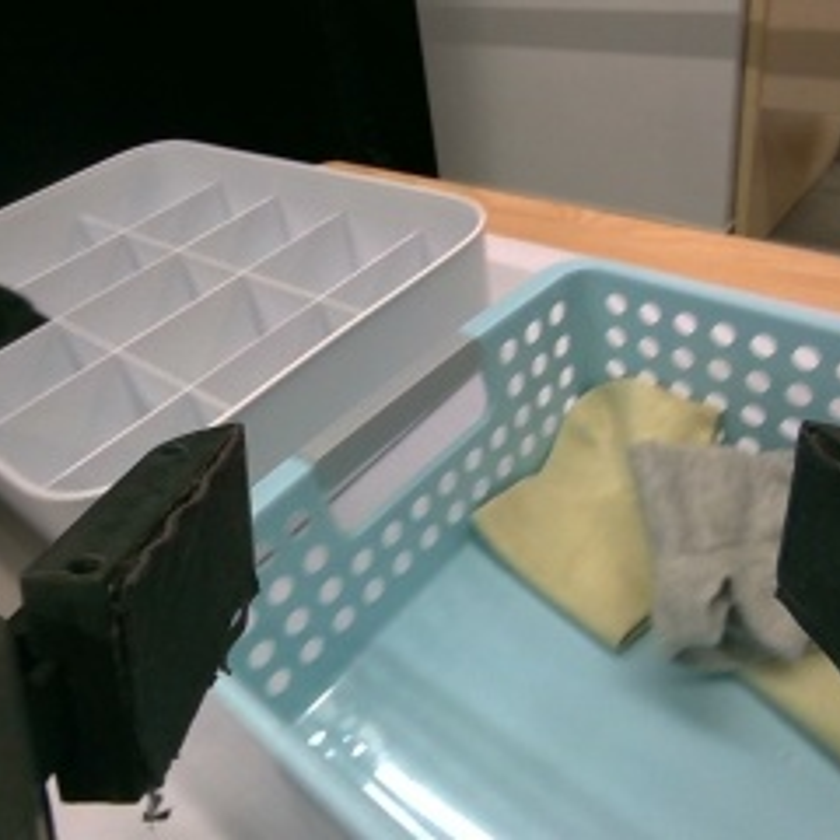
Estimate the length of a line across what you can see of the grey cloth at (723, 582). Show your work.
Physical size ≈ 7.4 cm
Edge pixels: (711, 447), (731, 666)
Size in the image = √((731 - 711)² + (666 - 447)²) = 220 px
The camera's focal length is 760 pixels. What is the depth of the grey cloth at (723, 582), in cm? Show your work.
Depth = focal length · physical size / size in the image = 760 · 7.4 / 220 = 25.6 cm
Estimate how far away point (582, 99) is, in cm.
152.1
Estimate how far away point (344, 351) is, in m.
0.305
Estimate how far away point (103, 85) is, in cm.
118.6
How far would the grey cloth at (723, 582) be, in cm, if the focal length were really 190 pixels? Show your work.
Depth = focal length · physical size / size in the image = 190 · 7.4 / 220 = 6.4 cm
